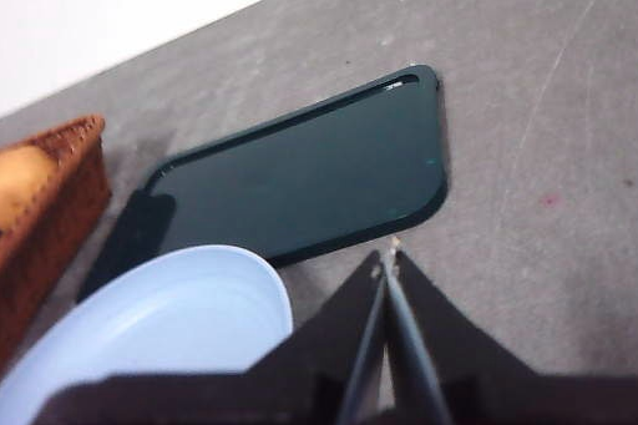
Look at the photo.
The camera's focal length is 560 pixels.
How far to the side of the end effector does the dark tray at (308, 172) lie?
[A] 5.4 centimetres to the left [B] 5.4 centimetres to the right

[A] 5.4 centimetres to the left

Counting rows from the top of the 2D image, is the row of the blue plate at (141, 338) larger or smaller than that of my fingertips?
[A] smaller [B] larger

[B] larger

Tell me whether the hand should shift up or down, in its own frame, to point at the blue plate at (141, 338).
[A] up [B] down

[B] down

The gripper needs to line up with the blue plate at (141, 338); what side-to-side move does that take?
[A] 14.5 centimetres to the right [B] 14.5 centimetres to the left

[B] 14.5 centimetres to the left

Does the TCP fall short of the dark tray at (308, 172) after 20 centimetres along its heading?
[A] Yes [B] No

[A] Yes

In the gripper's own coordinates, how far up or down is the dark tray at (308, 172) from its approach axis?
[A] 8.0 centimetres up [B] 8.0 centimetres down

[B] 8.0 centimetres down

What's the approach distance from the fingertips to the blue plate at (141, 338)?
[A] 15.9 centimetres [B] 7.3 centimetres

[A] 15.9 centimetres

